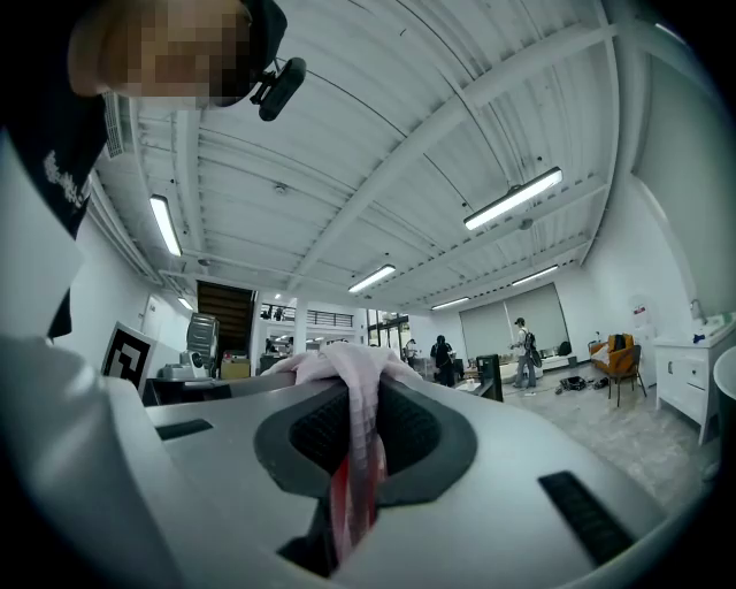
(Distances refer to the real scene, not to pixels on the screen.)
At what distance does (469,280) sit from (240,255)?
5227 millimetres

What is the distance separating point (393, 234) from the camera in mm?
2508

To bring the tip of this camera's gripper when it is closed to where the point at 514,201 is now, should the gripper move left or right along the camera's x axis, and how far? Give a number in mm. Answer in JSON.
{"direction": "right", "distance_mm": 1513}

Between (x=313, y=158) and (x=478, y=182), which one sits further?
(x=478, y=182)

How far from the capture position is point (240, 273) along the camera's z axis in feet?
10.468

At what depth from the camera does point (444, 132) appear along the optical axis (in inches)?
39.19

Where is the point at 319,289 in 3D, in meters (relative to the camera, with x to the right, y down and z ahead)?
(-1.273, 0.038, 4.263)

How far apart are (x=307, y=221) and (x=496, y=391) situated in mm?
4009

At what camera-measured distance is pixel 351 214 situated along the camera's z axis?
1.830m

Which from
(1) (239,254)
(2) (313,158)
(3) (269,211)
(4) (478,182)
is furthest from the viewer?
(1) (239,254)

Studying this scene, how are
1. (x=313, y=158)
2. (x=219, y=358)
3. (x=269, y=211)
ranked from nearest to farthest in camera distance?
(x=313, y=158) < (x=269, y=211) < (x=219, y=358)

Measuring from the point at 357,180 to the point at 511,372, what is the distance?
5.900 meters

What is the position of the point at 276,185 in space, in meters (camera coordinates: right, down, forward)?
(-0.987, -1.079, 1.563)

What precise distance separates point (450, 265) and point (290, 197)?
3.150 meters

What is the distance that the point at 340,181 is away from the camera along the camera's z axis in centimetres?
163.4

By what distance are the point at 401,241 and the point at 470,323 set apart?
450.5 cm

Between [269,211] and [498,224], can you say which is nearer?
[269,211]

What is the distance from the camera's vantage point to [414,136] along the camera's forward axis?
44.97 inches

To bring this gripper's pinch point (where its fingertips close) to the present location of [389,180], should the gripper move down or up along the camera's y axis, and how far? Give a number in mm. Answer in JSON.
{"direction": "up", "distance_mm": 1030}

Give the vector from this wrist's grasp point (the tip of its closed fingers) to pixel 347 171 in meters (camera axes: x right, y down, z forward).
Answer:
(-0.212, -1.202, 1.433)

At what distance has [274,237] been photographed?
2.385 metres

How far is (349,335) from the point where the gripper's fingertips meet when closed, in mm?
5149

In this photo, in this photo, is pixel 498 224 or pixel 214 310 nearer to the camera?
pixel 498 224

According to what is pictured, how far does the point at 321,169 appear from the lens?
148.8cm

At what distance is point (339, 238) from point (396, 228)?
2.774ft

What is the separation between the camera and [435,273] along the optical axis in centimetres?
379.5

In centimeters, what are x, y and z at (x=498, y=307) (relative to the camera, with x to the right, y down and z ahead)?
(409.9, 63.8, 481.6)
